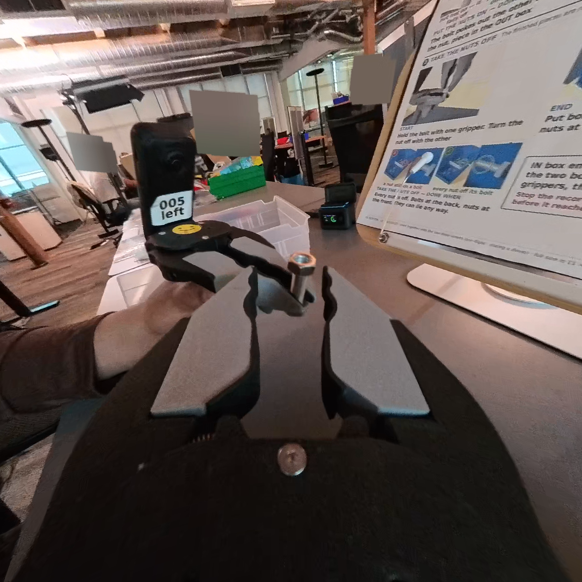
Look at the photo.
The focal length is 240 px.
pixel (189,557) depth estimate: 0.038 meters
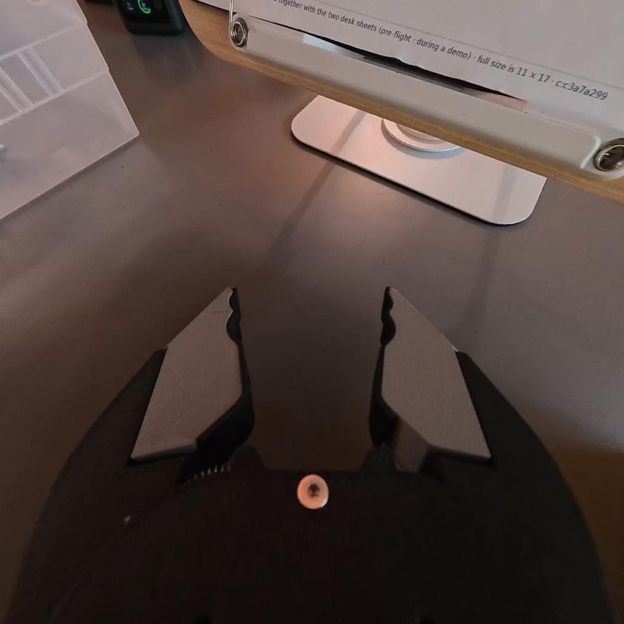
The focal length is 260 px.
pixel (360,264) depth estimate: 0.194 meters
